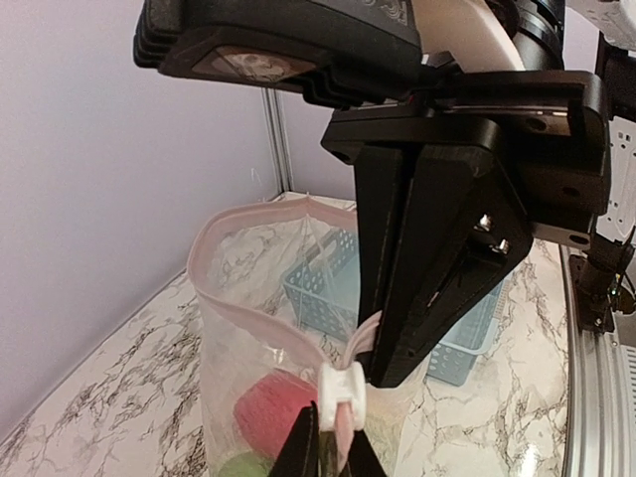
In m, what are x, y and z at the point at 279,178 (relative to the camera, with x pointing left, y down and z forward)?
(0.124, -0.186, 0.921)

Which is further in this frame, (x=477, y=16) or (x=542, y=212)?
(x=542, y=212)

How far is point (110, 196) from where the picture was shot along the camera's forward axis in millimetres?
501

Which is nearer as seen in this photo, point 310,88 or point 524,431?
point 310,88

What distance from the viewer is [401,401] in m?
0.361

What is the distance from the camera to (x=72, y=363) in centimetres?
45.6

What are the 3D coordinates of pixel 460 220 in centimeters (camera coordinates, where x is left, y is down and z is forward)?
(-3.6, -0.7, 8.3)

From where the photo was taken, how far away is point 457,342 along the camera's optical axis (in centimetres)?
43.3

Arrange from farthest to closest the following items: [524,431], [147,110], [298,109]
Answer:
1. [298,109]
2. [147,110]
3. [524,431]

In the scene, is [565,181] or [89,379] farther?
[89,379]

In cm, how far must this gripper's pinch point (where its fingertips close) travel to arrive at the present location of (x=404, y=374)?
3.2

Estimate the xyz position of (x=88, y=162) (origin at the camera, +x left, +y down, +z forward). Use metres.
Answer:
(0.389, -0.137, 0.450)

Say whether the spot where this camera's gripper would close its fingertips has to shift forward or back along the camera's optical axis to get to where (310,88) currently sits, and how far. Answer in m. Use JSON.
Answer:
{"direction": "back", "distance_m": 0.024}

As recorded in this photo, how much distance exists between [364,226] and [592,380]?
0.465 metres

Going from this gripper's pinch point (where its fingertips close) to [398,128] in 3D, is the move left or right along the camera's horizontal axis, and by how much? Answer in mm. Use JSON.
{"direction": "right", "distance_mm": 22}

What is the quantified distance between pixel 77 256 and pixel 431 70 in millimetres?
586

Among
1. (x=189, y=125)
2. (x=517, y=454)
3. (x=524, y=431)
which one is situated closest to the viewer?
(x=517, y=454)

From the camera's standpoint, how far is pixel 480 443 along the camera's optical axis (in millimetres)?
309

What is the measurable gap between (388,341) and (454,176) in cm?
5.3

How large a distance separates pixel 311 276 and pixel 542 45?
1.535 feet

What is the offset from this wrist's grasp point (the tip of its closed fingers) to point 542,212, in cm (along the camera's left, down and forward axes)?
(-7.4, -6.4, 0.6)

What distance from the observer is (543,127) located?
7.4 cm

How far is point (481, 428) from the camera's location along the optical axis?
0.324m

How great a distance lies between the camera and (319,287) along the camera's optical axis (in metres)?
0.544

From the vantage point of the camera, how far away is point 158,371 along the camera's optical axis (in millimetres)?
443

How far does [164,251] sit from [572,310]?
765 mm

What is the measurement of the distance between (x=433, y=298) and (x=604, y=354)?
1.592 ft
